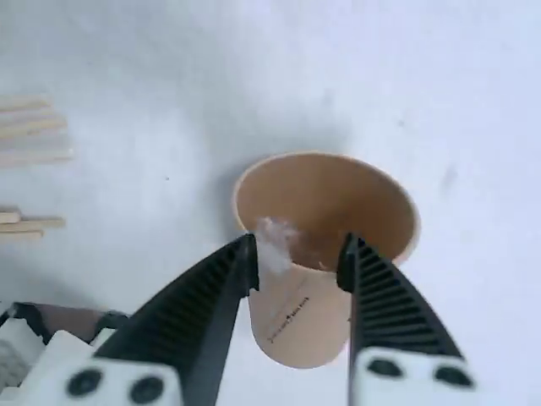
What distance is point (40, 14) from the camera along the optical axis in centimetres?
16.5

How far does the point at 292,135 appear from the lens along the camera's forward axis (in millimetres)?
192

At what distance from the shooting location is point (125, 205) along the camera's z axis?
20.3cm

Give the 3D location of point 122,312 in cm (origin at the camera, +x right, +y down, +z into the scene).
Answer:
(-8.5, 6.8, 22.9)

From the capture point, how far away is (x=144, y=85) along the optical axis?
7.05 inches

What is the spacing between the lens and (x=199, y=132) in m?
0.19

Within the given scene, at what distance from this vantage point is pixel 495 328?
0.25 meters

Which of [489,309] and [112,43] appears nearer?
[112,43]

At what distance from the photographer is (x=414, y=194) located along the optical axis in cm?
20.6

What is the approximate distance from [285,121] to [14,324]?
0.18 metres

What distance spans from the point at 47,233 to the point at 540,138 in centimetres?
26.3

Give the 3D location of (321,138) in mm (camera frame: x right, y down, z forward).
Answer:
(28, -30, 192)

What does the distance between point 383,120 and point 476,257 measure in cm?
10.3

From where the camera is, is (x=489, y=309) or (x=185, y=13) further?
(x=489, y=309)

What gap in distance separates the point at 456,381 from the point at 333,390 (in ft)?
0.68

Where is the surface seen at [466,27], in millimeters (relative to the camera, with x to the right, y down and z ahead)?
(90, -77, 174)

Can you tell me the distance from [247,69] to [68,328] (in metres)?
0.18

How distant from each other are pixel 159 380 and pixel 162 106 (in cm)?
13.7

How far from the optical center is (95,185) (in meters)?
0.20

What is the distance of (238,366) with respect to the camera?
0.25 m
